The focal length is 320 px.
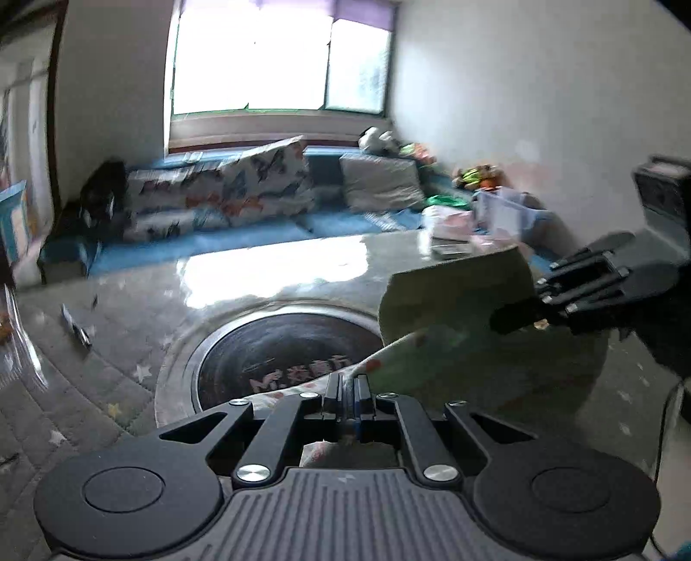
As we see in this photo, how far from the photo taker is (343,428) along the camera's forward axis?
103 millimetres

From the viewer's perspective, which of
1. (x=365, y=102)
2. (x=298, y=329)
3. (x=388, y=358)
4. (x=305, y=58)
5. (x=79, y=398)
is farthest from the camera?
(x=365, y=102)

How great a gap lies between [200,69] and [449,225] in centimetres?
261.0

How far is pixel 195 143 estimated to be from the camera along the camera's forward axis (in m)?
1.866

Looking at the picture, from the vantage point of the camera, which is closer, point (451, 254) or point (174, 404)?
point (174, 404)

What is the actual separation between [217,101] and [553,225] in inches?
108.35

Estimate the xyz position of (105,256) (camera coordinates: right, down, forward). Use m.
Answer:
(-1.170, -0.227, 1.211)

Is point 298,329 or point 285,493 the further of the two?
point 298,329

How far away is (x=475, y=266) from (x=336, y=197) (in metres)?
2.071

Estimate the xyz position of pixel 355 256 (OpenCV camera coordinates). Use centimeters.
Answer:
(1.3, -9.0, 61.2)

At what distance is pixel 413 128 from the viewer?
8.664 ft

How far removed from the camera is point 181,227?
1495 mm

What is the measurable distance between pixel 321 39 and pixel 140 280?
299.2 centimetres

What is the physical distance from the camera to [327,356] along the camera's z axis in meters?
0.370

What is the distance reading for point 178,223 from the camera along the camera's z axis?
4.884ft

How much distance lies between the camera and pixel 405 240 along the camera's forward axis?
720 millimetres

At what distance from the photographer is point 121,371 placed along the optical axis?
0.980 feet

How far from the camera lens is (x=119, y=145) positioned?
142.9cm

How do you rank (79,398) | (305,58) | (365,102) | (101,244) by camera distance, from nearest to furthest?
1. (79,398)
2. (101,244)
3. (305,58)
4. (365,102)

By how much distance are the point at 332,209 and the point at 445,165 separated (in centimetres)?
112.4

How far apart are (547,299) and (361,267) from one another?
39.8 cm

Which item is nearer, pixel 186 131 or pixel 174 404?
pixel 174 404

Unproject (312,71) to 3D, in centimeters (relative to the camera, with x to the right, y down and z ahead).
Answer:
(-32.8, -214.7, 238.8)
